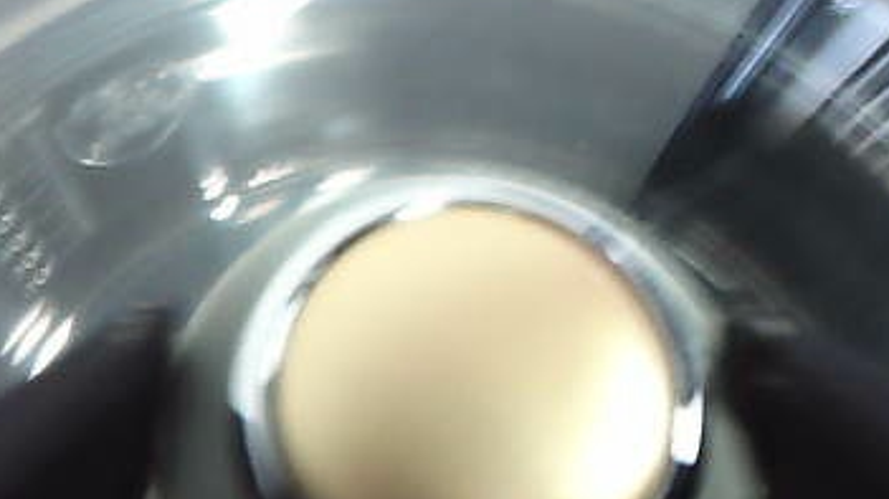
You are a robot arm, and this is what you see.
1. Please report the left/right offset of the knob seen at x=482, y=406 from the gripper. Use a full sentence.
Measured left/right from the fingertips, the knob seen at x=482, y=406 sits 3 mm right.
